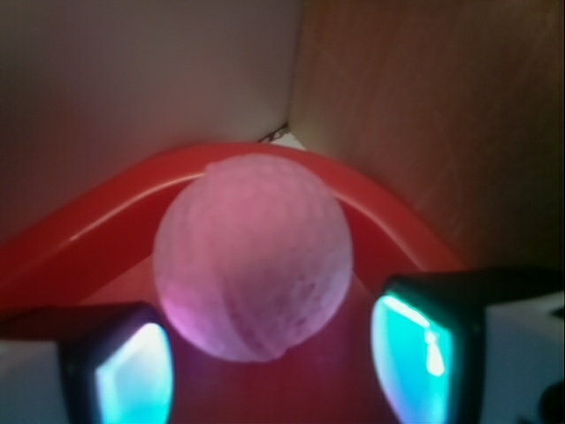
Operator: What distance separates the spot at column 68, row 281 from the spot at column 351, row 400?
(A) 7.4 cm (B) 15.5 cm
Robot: (A)
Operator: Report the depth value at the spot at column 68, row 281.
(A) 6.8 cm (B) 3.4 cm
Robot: (A)
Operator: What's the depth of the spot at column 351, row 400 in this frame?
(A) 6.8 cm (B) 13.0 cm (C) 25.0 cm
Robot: (A)
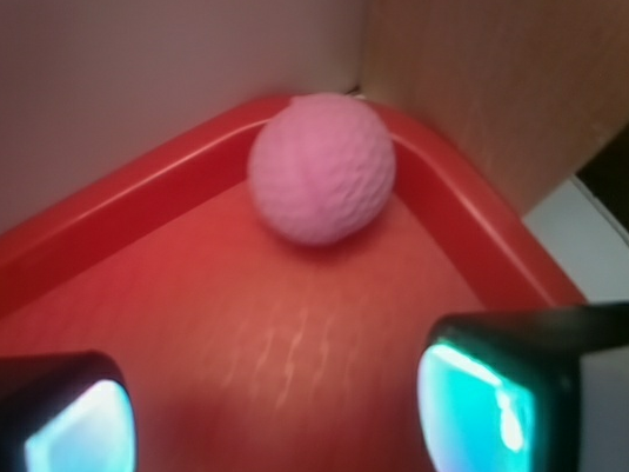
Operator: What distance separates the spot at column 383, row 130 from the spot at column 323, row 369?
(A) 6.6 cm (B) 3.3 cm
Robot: (A)
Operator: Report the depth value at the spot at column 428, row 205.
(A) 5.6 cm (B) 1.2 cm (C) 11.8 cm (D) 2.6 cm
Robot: (C)
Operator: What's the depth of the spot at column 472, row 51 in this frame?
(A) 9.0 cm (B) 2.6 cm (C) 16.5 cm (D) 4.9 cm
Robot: (A)
